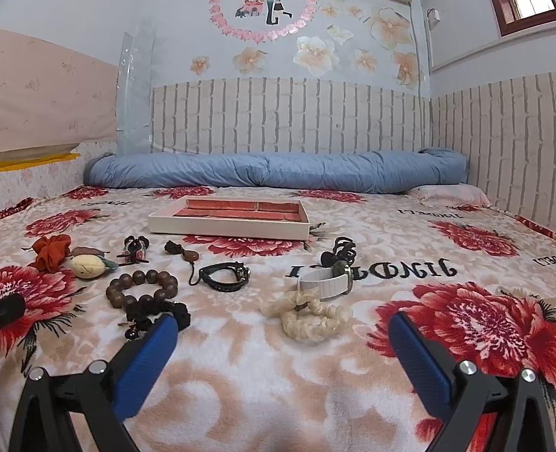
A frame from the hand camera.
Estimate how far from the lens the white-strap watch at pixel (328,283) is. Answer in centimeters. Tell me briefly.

The distance between the lens and the white-strap watch at pixel (328,283) is 27.4 cm.

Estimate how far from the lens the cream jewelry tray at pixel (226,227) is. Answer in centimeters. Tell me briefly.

The distance between the lens and the cream jewelry tray at pixel (226,227) is 48.9 cm.

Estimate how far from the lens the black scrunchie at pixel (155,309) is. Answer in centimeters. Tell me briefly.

The distance between the lens and the black scrunchie at pixel (155,309) is 22.4 cm.

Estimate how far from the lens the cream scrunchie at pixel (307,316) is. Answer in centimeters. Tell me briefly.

The distance between the lens and the cream scrunchie at pixel (307,316) is 22.7 cm.

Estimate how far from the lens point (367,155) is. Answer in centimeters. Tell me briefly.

The distance between the lens and point (367,155) is 118.5 cm.

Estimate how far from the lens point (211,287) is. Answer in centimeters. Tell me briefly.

The distance between the lens and point (211,287) is 30.1 cm.

